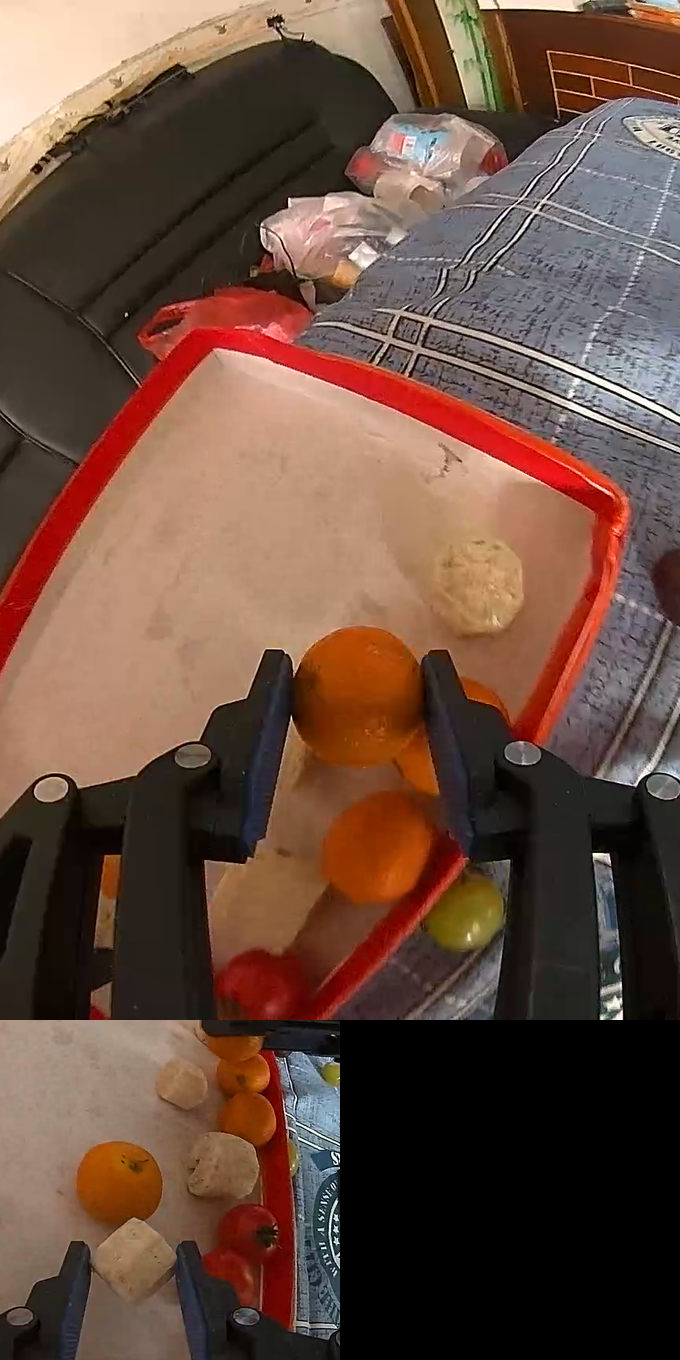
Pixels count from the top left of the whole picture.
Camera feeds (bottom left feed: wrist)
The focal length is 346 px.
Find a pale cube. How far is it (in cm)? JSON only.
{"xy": [132, 1259], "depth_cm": 11.1}
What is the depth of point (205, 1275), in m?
0.098
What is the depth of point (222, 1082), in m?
0.219
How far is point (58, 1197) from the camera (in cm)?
14.6
